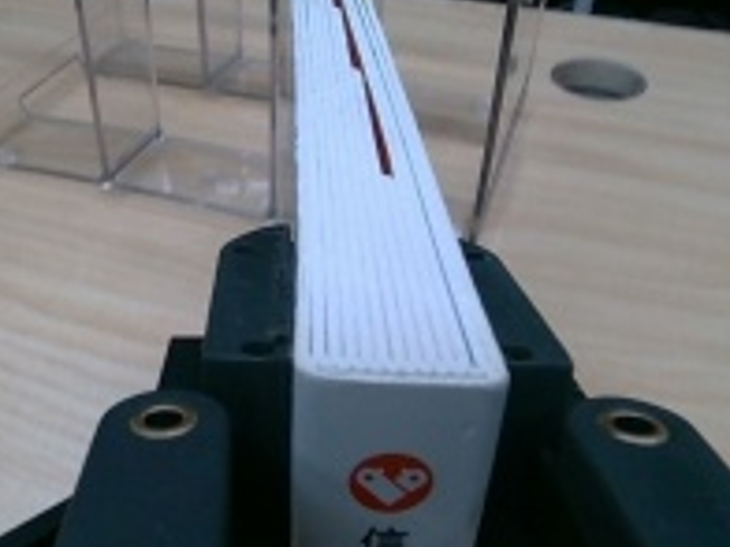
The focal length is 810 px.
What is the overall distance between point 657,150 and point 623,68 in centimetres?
8.7

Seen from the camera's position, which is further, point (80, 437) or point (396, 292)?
point (80, 437)

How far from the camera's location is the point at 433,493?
0.075 meters

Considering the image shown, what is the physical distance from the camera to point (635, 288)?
12.42 inches

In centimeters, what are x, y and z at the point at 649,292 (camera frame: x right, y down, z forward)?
(10.6, 0.7, 31.5)

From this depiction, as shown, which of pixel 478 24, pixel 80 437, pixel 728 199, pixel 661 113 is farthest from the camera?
pixel 478 24

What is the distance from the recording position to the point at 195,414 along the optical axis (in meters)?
0.073

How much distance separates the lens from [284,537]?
3.30 inches

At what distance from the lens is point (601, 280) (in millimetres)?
319

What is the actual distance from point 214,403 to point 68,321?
23.3cm

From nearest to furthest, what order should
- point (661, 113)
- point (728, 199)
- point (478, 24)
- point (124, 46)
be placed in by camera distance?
1. point (124, 46)
2. point (728, 199)
3. point (661, 113)
4. point (478, 24)

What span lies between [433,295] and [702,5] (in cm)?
222.7

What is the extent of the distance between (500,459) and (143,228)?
27.5cm

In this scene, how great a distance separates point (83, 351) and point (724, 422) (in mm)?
213

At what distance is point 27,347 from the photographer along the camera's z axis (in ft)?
0.908

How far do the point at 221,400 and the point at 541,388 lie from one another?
0.031m

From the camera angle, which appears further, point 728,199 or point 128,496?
point 728,199

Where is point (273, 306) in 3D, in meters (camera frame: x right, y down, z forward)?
(-0.010, 0.004, 0.088)

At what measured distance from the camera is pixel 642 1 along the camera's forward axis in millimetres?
2077

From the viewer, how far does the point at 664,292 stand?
31.5 cm

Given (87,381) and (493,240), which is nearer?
(87,381)

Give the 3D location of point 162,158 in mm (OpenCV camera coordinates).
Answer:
(-93, -53, 365)

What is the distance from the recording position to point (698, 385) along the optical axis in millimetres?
279
